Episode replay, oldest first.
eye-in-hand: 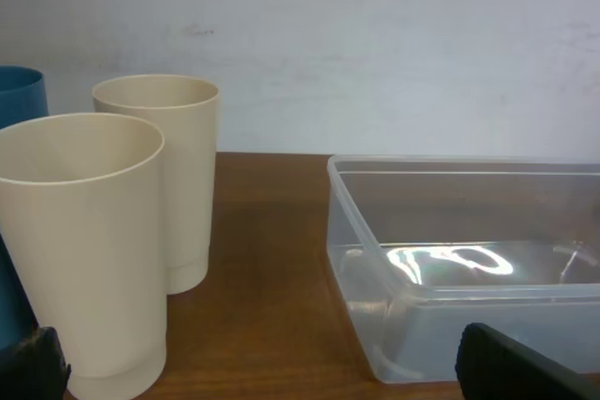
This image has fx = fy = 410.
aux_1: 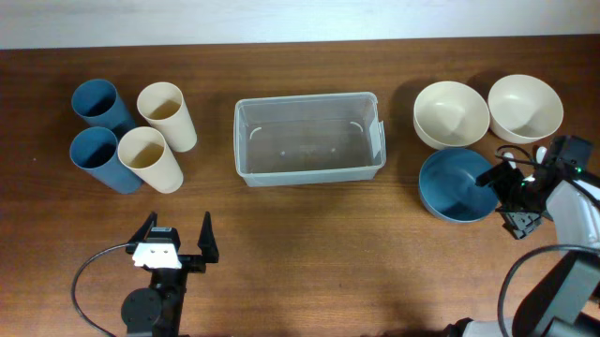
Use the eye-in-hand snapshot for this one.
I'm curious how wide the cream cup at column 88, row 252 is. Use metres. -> 0.075
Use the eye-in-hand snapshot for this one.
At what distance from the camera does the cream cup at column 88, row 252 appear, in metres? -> 0.191
